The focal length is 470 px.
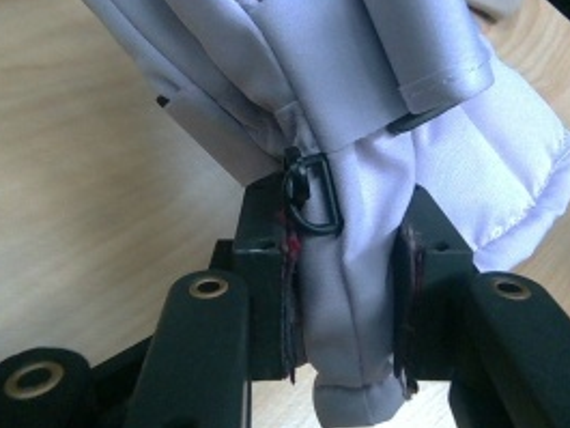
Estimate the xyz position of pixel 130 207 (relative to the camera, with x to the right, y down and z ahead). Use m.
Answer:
(-0.068, -0.003, 0.205)

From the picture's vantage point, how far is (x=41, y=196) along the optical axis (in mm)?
195

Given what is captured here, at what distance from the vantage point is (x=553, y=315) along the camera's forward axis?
6.5 cm

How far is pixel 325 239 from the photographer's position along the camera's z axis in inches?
3.43

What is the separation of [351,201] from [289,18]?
34mm

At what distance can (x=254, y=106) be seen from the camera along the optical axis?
9.3 centimetres

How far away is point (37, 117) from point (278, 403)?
6.45 inches

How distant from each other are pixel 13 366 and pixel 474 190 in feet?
0.29

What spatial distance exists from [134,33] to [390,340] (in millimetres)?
76

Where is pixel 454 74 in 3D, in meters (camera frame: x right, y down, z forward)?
(0.026, -0.022, 0.071)

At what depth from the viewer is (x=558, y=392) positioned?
52 millimetres

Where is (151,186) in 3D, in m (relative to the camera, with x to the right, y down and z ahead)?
(-0.060, -0.013, 0.212)

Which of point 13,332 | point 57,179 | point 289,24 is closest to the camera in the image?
point 289,24

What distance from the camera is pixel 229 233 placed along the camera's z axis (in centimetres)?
21.3

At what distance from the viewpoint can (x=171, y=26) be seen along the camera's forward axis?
0.09 meters

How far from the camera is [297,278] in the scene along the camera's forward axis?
91 millimetres

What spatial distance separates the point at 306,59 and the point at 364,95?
1.2cm

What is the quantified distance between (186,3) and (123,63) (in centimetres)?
17.7

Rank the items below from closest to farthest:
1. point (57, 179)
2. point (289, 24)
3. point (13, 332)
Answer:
point (289, 24) → point (13, 332) → point (57, 179)

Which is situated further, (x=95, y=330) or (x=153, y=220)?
(x=153, y=220)

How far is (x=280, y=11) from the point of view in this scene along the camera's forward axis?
3.06 inches

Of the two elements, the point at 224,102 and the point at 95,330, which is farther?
the point at 95,330

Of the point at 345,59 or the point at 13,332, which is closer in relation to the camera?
the point at 345,59
